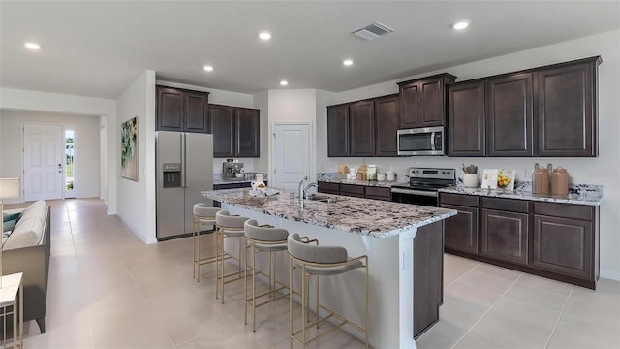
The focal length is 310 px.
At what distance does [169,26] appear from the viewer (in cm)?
314

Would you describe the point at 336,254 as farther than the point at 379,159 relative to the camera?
No

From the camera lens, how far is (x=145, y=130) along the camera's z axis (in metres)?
4.80

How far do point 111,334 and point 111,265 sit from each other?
176 cm

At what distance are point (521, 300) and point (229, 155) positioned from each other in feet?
16.2

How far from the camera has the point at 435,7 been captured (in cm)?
276

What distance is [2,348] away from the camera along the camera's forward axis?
7.21 feet

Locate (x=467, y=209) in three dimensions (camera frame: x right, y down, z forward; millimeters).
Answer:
(1992, 447, 3928)

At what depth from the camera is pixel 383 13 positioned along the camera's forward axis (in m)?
2.88

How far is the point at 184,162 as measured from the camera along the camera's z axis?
5141mm

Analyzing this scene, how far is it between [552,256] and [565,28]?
2397 millimetres

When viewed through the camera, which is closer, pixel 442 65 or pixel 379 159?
pixel 442 65

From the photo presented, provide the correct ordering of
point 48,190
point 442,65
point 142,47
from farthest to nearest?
point 48,190 → point 442,65 → point 142,47

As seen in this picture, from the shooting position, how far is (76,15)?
289cm

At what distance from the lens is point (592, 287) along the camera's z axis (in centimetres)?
310

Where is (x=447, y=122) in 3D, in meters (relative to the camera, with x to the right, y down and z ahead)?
(1.95, -0.74, 4.41)

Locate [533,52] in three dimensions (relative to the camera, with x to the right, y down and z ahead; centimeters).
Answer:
(277, -151, 386)

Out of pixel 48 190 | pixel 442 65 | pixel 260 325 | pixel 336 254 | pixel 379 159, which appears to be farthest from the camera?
pixel 48 190

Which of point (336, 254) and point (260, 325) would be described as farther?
point (260, 325)

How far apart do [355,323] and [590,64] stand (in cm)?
355

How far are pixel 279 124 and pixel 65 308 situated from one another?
167 inches

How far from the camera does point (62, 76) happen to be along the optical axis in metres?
5.00

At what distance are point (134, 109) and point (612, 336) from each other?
664cm
